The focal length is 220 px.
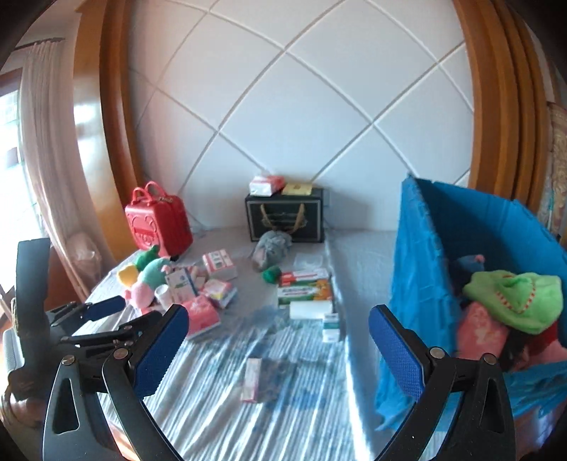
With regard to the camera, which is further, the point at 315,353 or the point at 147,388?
the point at 315,353

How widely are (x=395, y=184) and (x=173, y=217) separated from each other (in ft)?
2.768

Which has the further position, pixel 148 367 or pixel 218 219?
pixel 218 219

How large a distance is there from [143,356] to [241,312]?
1.668ft

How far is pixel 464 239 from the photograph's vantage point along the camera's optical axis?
1.595ft

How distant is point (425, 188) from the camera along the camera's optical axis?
50.1 cm

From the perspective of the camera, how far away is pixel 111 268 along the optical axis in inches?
50.21

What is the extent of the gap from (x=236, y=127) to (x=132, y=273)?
0.654 m

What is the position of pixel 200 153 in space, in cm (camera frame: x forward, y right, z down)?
(83.9, -33.7, -37.7)

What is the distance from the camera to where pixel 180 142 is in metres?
0.824

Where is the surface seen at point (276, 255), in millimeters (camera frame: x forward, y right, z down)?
(706, -7, 45)

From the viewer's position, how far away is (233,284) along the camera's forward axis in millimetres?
650

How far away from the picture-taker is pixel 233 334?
48.8cm

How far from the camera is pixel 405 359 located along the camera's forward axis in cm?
6.9

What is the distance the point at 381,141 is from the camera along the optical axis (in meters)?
0.679

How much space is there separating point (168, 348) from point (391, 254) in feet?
2.487

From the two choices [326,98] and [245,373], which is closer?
[245,373]

